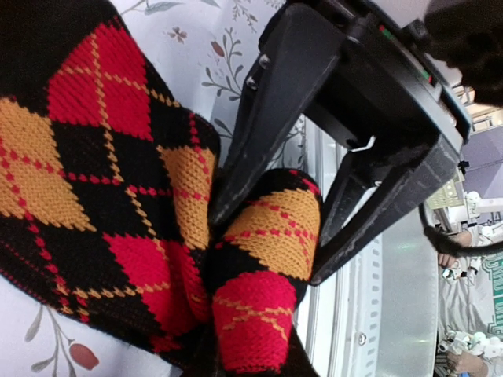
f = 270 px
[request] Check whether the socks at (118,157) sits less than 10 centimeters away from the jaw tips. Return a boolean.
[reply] true
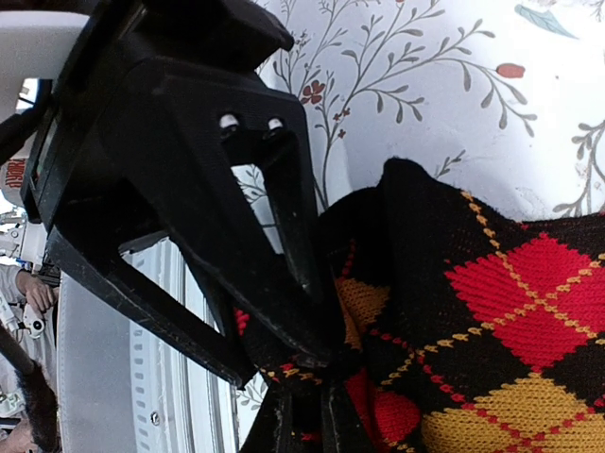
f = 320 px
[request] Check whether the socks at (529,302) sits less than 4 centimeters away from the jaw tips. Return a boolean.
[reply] false
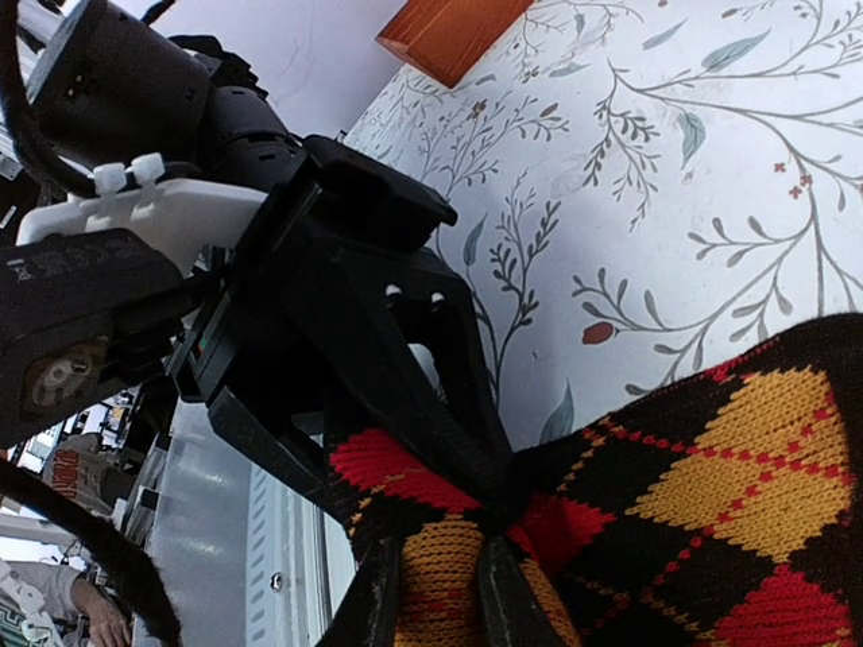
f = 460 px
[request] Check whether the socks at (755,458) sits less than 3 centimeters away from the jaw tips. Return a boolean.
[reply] false
